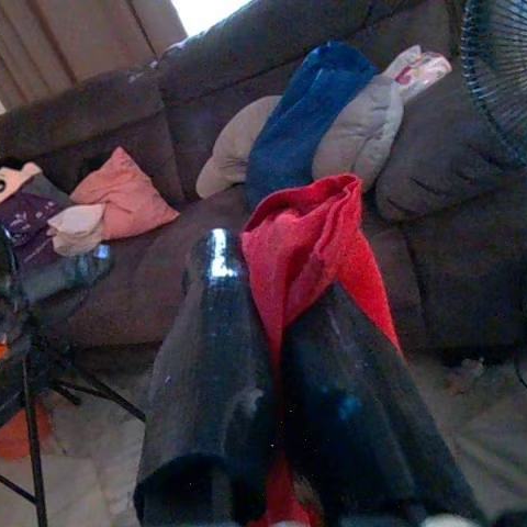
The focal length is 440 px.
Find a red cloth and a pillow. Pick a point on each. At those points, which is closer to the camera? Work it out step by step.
Red cloth: pixel (304, 242), depth ≈ 6.8 cm
Pillow: pixel (355, 145), depth ≈ 86.6 cm
Depths: 6.8 < 86.6
Answer: red cloth
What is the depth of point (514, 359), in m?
0.86
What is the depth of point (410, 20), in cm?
97.6
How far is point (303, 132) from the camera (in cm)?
92.8
